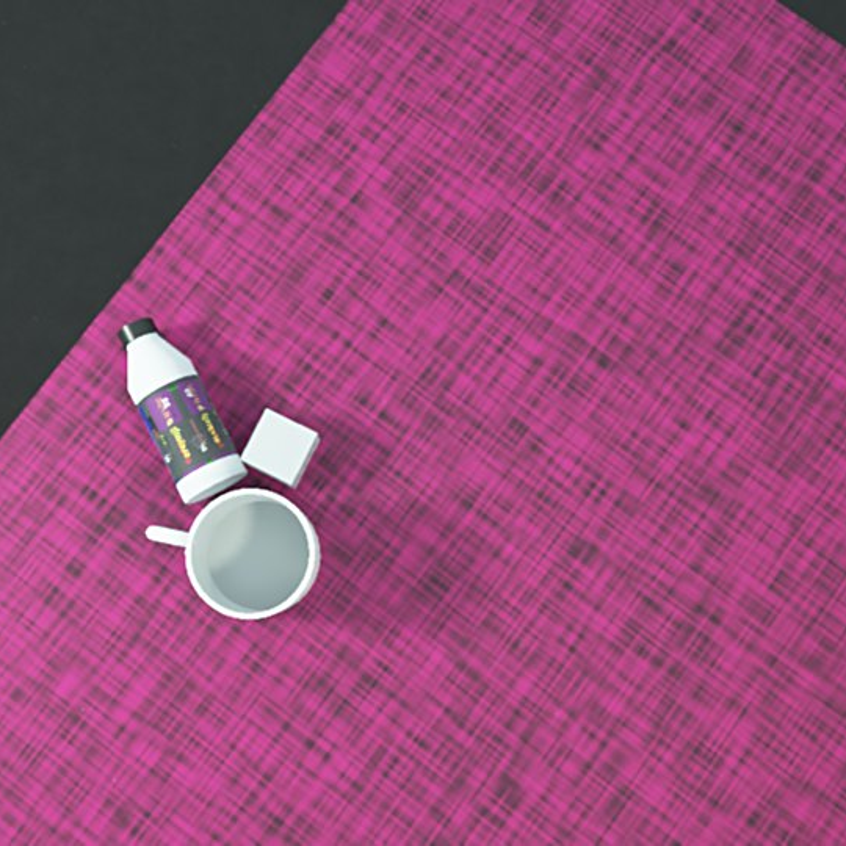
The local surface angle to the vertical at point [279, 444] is 90°.
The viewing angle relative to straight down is 8°.
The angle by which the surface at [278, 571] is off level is 0°.
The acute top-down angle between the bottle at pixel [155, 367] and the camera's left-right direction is 62°.
